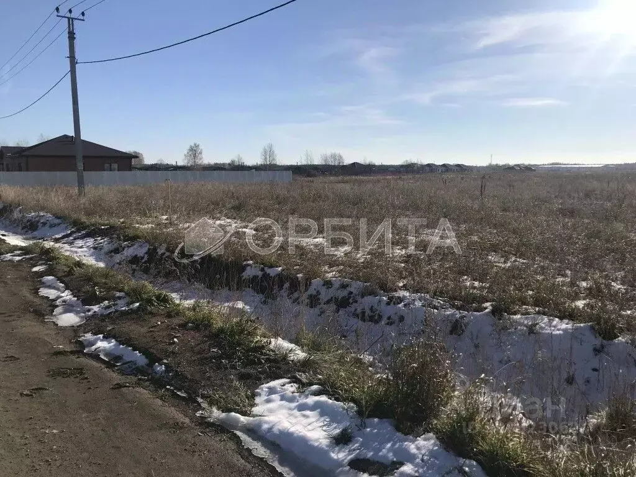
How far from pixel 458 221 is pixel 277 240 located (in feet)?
19.3

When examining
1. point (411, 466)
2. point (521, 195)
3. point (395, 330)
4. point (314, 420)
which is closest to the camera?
point (411, 466)

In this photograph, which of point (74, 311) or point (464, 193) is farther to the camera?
point (464, 193)

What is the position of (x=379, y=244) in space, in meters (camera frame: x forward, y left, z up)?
(11.05, -1.50, -0.14)

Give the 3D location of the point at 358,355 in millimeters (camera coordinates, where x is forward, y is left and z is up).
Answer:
(5086, -454, -1308)

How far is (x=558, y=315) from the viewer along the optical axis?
6.59 meters

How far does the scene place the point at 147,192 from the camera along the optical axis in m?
22.7

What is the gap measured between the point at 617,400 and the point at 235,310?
4.52m

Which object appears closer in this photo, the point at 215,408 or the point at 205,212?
the point at 215,408

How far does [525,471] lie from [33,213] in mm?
19076

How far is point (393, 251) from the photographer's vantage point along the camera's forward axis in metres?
10.3

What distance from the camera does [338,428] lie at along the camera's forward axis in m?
3.65

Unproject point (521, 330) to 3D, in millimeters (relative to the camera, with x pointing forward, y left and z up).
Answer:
(6426, -2870, -1301)

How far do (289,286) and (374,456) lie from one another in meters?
5.59

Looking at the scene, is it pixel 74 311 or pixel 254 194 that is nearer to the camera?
pixel 74 311

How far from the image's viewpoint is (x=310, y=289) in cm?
849

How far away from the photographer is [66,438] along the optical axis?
3596 millimetres

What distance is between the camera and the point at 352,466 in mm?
3246

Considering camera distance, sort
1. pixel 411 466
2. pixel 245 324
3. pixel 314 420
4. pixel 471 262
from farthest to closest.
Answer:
1. pixel 471 262
2. pixel 245 324
3. pixel 314 420
4. pixel 411 466

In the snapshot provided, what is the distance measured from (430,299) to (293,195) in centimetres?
1378

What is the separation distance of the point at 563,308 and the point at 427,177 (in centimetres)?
4043

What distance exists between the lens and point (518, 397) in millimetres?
4426

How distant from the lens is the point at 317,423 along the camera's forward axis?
3748 mm
